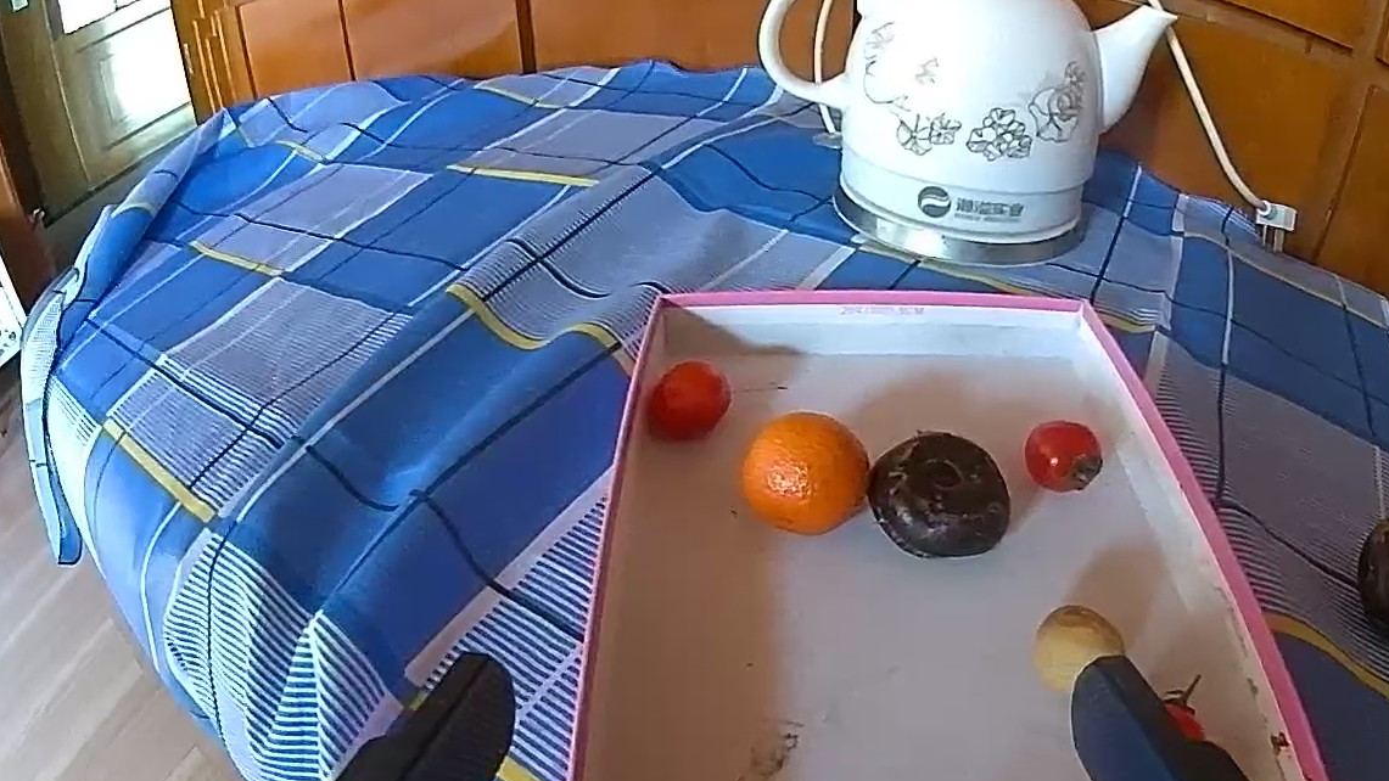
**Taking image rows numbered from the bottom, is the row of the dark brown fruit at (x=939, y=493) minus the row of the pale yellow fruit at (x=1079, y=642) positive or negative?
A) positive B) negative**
A) positive

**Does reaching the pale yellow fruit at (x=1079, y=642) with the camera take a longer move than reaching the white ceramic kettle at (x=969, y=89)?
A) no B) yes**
A) no

